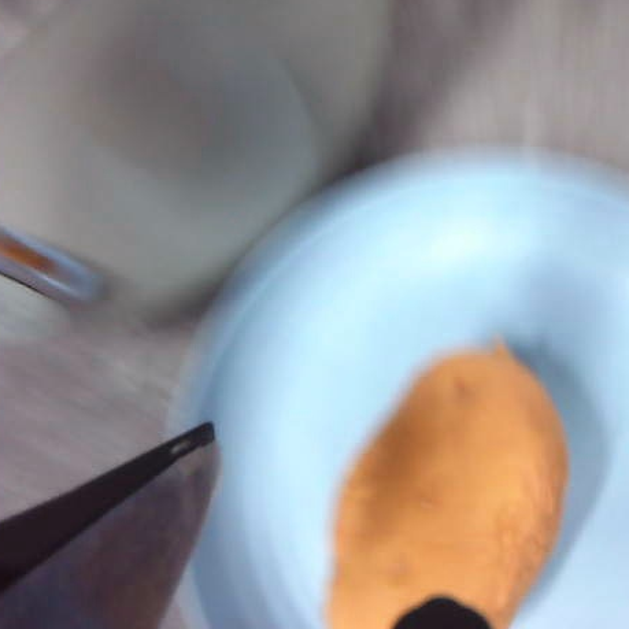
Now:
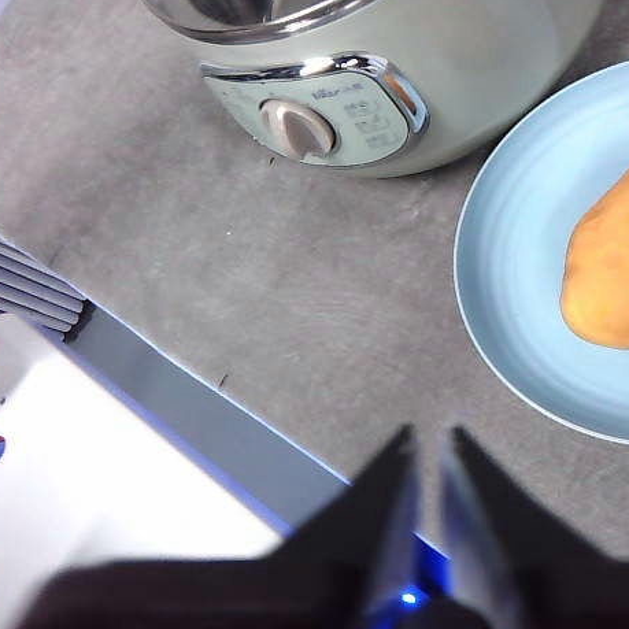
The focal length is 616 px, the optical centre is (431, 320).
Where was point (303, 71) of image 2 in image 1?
out of view
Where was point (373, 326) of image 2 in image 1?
hidden
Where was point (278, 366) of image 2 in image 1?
out of view
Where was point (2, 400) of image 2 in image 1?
out of view
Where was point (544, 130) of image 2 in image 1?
[312, 271]
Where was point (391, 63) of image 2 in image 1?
out of view
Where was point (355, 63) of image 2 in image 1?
out of view
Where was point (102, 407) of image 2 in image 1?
out of view
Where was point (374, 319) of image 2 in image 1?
hidden
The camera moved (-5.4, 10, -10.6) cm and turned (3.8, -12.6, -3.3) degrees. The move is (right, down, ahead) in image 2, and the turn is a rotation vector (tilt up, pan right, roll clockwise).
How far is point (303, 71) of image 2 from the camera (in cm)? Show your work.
Same point in image 1: out of view, so can't triangulate
Depth ≈ 28.3 cm
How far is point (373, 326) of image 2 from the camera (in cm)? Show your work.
Same point in image 1: hidden, so can't triangulate
Depth ≈ 36.0 cm
